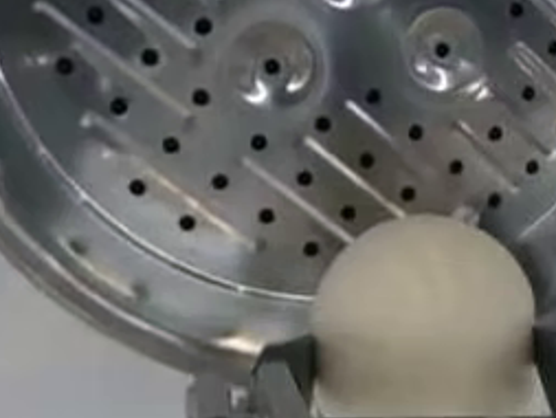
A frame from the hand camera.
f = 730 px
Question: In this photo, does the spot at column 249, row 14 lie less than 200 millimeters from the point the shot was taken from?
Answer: No.

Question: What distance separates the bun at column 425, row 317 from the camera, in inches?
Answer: The depth is 8.6 inches.

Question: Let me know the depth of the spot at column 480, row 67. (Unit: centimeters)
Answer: I'd say 30.2 centimeters.

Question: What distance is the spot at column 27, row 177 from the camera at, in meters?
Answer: I'd say 0.287 meters.

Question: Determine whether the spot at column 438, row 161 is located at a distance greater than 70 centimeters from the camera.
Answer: No.

